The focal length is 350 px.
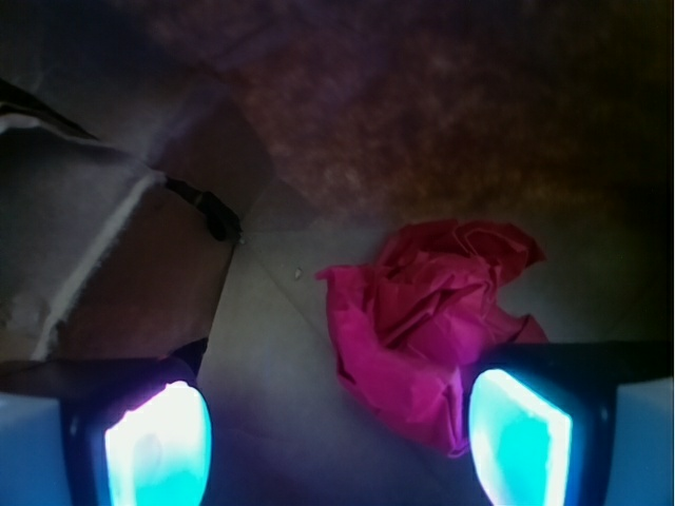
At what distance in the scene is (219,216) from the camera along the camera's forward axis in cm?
11.7

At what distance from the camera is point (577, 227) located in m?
0.098

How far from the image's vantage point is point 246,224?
0.129 m

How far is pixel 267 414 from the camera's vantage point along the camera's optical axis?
10.7 cm

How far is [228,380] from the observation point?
114mm

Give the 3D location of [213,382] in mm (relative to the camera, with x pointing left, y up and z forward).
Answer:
(36, -41, 115)

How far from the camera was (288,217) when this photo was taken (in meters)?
0.126

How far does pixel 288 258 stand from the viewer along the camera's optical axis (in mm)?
124

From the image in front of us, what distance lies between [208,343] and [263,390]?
26mm

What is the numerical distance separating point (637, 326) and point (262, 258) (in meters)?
0.117

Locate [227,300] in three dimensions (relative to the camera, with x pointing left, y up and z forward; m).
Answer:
(0.033, -0.015, 0.123)

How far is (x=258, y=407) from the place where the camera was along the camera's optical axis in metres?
0.108

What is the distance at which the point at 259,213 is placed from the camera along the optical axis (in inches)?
4.95

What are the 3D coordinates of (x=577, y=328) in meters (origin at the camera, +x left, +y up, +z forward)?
(-0.071, -0.019, 0.092)
